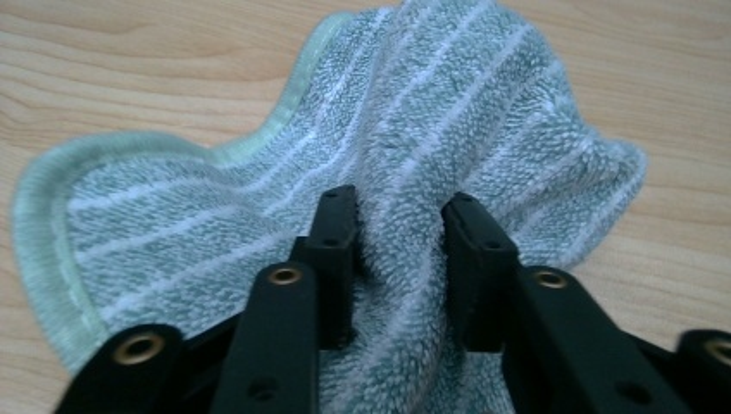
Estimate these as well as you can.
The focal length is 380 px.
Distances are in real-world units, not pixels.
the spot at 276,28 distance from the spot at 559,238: 0.16 m.
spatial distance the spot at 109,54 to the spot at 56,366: 0.14 m.
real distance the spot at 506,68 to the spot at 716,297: 0.11 m.
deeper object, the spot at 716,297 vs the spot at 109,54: The spot at 109,54.
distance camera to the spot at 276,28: 0.19 m.
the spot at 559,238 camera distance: 0.11 m.
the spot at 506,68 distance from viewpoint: 0.10 m.
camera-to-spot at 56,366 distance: 0.10 m.
